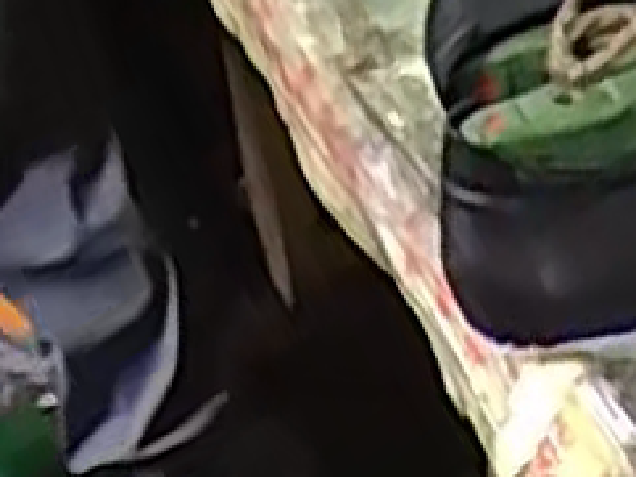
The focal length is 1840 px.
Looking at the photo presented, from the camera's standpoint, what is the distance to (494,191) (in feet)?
1.983

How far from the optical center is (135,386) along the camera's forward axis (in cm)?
141.9

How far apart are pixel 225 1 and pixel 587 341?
42.7 cm

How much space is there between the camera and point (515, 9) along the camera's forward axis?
28.26 inches

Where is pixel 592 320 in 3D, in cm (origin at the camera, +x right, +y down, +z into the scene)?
(9.2, 2.7, 61.2)

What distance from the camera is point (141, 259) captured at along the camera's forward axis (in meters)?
1.344

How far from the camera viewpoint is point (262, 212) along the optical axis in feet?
6.188

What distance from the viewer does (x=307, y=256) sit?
77.80 inches

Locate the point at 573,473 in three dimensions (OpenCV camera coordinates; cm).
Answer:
(8.5, 7.8, 60.7)

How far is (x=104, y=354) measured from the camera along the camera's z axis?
4.614ft

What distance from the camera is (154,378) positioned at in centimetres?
141.3

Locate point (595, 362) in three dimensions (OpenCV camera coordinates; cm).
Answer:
(9.3, 4.2, 61.3)

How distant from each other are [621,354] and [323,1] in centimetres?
32.8

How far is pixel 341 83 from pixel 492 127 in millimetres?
221

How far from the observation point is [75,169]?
53.65 inches
